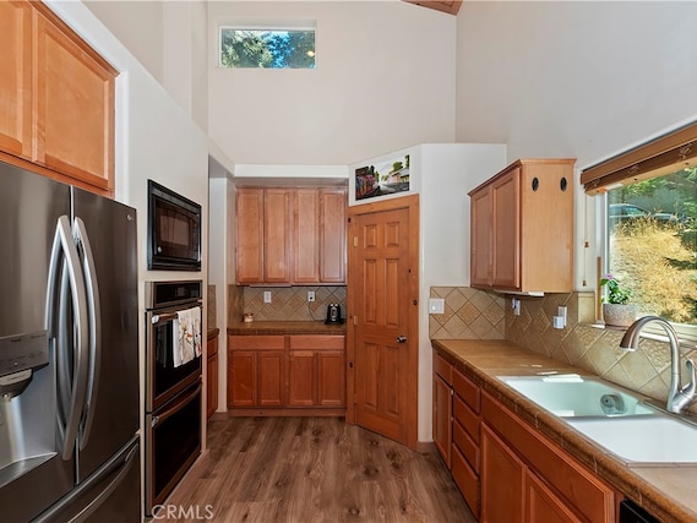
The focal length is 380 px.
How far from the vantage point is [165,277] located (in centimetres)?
226

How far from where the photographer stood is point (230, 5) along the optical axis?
13.3 ft

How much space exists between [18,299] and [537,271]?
7.49 feet

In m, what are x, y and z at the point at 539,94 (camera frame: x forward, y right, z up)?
(2.54, 1.30, 1.13)

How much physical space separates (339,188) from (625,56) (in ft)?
9.29

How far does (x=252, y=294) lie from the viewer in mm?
4451

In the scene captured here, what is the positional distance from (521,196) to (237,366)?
10.2ft

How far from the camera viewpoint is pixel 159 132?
7.26 ft

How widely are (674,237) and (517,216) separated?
70 cm

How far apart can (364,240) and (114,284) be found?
7.52 ft

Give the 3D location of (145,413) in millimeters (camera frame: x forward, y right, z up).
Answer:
(1970, -1057, -790)

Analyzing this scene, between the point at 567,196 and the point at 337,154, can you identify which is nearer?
the point at 567,196

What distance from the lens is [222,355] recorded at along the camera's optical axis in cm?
386

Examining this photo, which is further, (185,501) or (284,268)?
(284,268)

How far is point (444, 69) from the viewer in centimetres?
406

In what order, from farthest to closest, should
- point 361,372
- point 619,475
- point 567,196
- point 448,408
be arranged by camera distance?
point 361,372 > point 448,408 > point 567,196 > point 619,475

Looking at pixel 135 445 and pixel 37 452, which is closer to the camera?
pixel 37 452

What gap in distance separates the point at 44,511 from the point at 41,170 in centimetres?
115

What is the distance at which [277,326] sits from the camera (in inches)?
159

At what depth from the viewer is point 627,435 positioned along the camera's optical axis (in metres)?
1.40

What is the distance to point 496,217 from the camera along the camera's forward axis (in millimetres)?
2431

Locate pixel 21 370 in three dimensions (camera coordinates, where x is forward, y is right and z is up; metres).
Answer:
(1.08, -0.93, -0.31)

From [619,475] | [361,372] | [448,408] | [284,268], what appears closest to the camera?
[619,475]
